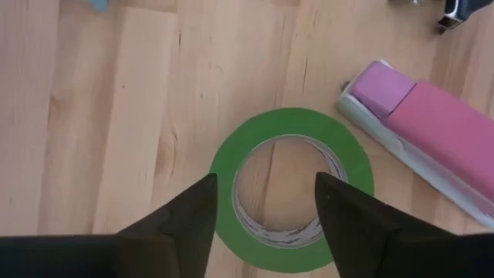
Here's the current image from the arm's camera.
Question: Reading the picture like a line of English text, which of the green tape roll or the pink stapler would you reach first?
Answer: the green tape roll

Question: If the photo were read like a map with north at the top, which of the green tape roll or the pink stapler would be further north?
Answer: the pink stapler

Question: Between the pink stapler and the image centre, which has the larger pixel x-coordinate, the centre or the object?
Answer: the object

